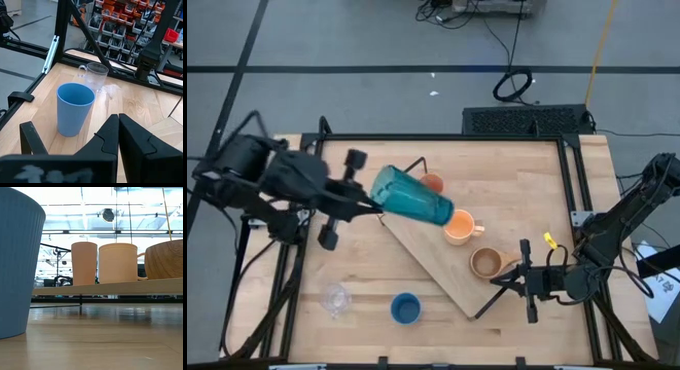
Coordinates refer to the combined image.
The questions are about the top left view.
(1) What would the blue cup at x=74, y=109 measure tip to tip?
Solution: 12.0 cm
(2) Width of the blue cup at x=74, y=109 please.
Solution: 6.8 cm
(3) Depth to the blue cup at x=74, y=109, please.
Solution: 32.0 cm
